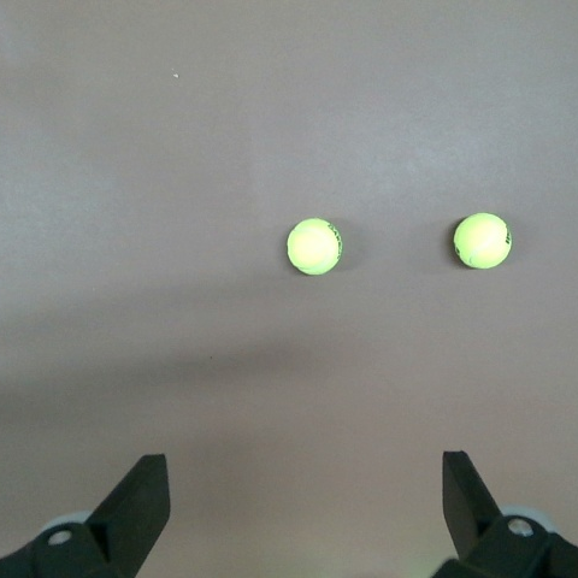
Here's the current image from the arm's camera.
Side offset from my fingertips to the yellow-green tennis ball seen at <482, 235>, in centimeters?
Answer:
Right 18.6 centimeters.
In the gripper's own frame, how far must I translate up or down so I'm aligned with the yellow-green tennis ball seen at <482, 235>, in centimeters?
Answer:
Up 8.0 centimeters.
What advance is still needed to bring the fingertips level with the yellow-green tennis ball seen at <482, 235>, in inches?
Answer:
15.5 inches.
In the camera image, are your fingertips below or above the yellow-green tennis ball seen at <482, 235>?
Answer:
Below.
